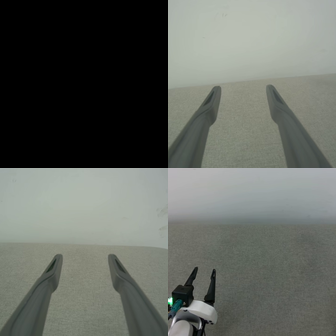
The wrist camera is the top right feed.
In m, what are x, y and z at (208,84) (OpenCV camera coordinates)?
(-0.244, 0.000, 0.631)

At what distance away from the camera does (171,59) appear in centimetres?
53.9

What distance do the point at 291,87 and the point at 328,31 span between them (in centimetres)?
45.8

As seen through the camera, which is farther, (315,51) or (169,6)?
(315,51)

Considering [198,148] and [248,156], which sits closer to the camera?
[198,148]

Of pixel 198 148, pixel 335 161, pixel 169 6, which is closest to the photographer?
pixel 198 148

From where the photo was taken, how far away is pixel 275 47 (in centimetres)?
60.1

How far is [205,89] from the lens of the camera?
420mm

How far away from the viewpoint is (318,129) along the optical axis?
0.822 ft

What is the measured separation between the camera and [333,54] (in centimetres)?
68.2

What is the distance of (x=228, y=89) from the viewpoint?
0.409 m

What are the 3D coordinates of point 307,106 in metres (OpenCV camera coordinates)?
(0.150, 0.061, 0.313)

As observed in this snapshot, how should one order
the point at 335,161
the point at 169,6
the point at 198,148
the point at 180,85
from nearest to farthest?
the point at 198,148, the point at 335,161, the point at 169,6, the point at 180,85

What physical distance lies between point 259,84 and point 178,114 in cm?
27.9

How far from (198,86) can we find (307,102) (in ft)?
1.269

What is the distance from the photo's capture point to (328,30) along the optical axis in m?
0.608

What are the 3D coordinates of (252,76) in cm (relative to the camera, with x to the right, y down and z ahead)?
(0.2, -4.3, 65.7)

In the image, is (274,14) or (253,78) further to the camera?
(253,78)

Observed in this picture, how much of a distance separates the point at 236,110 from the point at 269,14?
46.8 cm

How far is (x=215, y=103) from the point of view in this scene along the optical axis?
0.086 m

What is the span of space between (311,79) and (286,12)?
339 mm

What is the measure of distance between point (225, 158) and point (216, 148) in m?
0.027

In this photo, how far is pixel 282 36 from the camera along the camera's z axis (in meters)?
0.581
